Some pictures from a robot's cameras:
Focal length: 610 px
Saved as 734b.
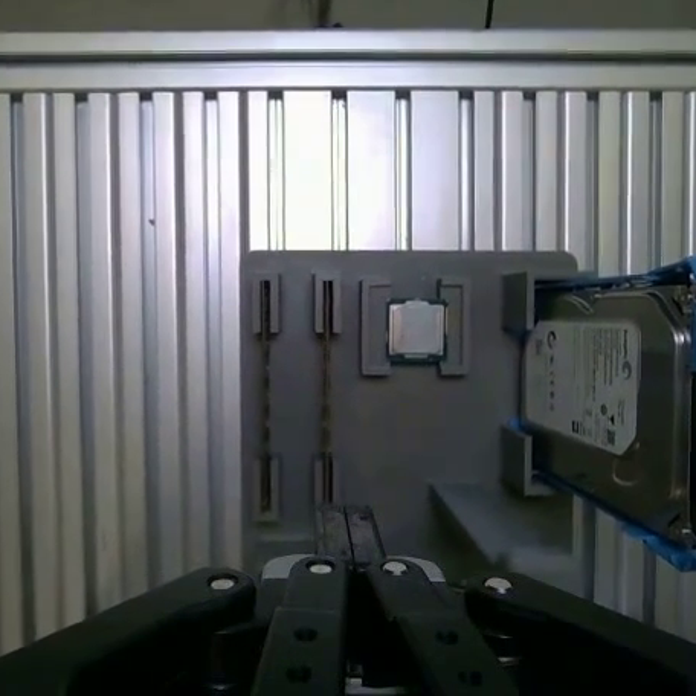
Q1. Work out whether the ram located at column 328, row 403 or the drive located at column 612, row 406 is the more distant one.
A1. The ram.

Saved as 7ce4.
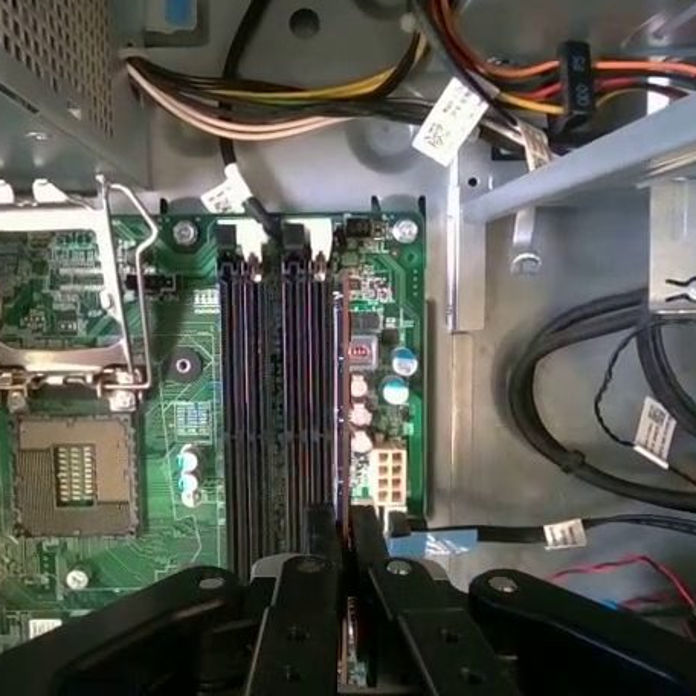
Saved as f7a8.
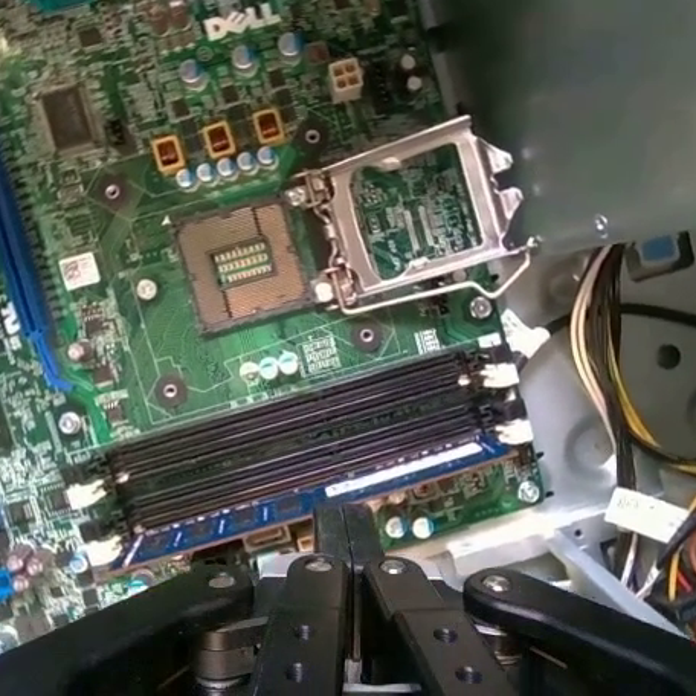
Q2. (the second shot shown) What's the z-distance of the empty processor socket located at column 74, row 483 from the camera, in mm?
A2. 203 mm.

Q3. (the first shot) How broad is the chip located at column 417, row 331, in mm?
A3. 32 mm.

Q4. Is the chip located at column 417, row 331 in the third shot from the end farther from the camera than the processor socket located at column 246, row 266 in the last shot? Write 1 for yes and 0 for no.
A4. 1

